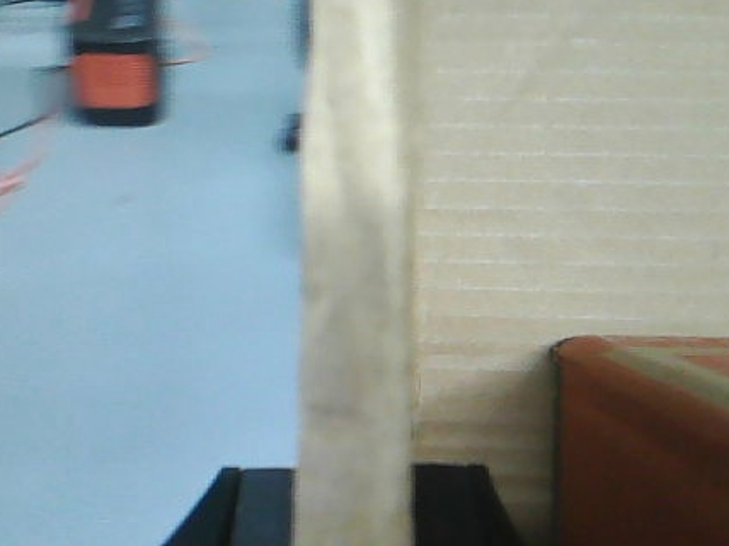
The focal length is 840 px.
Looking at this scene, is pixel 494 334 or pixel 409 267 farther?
pixel 494 334

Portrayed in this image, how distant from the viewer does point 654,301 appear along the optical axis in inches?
9.91

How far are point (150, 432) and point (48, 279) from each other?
0.48 m

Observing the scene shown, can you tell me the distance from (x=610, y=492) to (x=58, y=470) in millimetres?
1204

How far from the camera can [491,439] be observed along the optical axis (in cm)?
26.3

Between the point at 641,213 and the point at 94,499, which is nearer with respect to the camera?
the point at 641,213

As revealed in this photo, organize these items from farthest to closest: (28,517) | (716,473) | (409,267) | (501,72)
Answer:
1. (28,517)
2. (501,72)
3. (716,473)
4. (409,267)

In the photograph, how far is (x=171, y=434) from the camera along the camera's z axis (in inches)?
52.64

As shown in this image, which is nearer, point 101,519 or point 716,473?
point 716,473

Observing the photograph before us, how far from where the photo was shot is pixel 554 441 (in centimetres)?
26.1

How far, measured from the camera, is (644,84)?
250 mm

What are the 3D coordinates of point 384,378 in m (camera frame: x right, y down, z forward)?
(0.002, 0.011, 0.085)

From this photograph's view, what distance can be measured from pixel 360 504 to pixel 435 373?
179mm

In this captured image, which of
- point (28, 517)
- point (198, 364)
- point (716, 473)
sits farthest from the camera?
point (198, 364)

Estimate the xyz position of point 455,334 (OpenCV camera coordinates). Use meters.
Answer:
(0.028, 0.019, 0.256)

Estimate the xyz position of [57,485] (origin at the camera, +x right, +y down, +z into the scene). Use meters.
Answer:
(-0.459, 0.318, 1.252)

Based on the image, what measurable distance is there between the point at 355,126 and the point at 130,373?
1430 mm

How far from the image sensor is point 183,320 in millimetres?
1565

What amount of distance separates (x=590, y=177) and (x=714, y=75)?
4.6 cm

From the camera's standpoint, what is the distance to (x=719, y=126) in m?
0.25

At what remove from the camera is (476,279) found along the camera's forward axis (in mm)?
252

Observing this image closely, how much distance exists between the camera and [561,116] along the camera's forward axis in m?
0.25

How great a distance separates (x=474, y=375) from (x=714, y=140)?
0.10 metres
